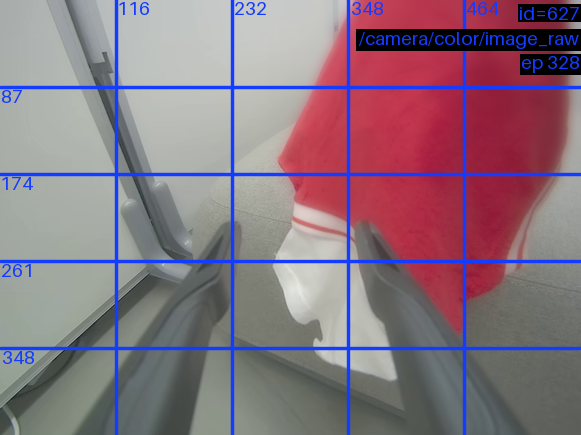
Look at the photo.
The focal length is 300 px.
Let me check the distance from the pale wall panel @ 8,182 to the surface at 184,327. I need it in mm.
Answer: about 533 millimetres
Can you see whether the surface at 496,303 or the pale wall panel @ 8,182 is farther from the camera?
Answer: the pale wall panel @ 8,182
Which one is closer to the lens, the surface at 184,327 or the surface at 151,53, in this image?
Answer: the surface at 184,327
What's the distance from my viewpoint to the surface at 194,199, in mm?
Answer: about 782 millimetres
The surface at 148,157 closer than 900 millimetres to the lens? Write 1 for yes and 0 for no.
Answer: 1
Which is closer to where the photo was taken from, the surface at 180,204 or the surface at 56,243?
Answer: the surface at 56,243
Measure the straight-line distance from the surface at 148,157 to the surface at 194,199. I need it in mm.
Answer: about 173 millimetres
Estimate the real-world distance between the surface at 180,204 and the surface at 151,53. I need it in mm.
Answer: about 332 millimetres
